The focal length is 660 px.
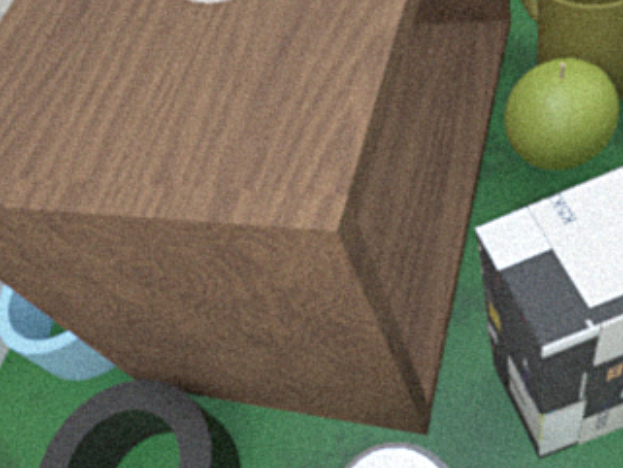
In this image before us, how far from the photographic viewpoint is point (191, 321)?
0.328m

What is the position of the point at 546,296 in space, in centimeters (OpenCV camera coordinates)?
(9.3, 2.5, 25.5)

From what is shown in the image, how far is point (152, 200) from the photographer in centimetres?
25.0

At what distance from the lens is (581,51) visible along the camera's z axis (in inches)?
18.10

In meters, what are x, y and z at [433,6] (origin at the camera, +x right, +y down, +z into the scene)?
(0.102, -0.184, 0.562)

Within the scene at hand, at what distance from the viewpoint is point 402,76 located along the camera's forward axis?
55.1cm

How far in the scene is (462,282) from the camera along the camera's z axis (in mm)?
443

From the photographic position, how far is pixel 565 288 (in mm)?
254

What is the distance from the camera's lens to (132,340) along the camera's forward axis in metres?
0.382

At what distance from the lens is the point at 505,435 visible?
375 mm

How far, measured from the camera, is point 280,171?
24.1 cm

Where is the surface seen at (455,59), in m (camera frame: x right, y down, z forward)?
(0.117, -0.139, 0.545)
